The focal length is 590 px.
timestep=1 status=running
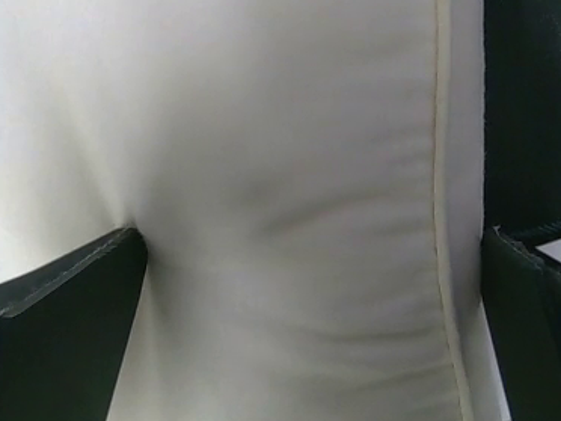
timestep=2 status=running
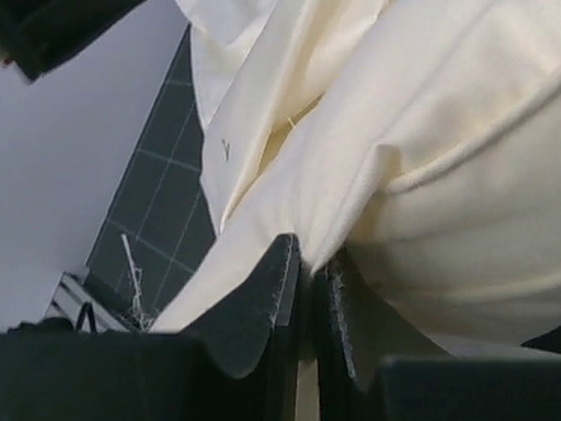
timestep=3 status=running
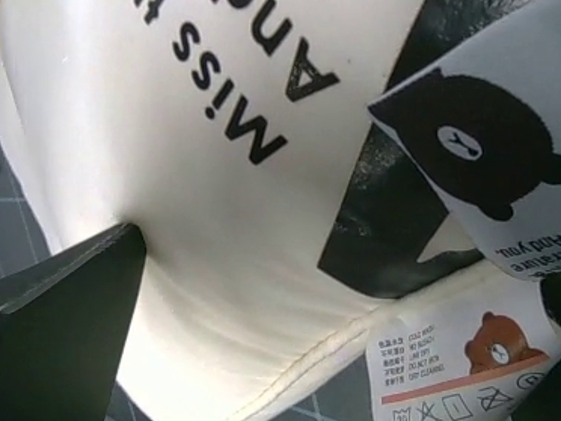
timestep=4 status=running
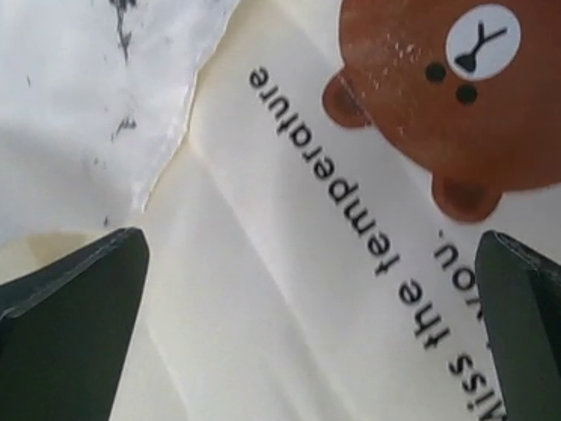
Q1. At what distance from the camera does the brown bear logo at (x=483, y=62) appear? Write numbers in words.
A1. seven inches

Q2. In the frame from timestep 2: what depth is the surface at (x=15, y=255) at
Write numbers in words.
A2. thirty-four inches

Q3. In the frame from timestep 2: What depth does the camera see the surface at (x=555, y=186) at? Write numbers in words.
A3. five inches

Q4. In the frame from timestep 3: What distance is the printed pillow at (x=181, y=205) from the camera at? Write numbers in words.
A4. five inches

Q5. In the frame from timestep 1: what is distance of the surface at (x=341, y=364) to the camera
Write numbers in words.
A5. six inches

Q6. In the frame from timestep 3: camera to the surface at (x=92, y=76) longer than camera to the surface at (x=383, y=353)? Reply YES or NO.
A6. YES

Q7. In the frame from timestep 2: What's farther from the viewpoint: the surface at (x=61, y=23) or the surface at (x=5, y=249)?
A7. the surface at (x=5, y=249)

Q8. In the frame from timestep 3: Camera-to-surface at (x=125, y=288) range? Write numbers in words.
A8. five inches

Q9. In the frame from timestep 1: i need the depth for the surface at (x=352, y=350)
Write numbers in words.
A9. six inches

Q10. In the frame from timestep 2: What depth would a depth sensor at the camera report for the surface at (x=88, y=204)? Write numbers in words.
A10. thirty-five inches

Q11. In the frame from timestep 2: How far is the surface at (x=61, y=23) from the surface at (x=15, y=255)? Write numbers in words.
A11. twenty-seven inches

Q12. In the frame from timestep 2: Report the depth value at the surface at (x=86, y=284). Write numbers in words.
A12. thirty-three inches

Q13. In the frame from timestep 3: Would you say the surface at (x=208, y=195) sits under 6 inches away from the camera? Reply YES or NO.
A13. YES

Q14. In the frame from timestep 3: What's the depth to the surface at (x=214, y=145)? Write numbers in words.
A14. four inches

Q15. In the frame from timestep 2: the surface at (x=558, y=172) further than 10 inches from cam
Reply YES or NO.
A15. NO

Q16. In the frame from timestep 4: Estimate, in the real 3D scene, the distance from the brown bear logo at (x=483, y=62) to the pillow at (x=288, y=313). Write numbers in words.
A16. four inches

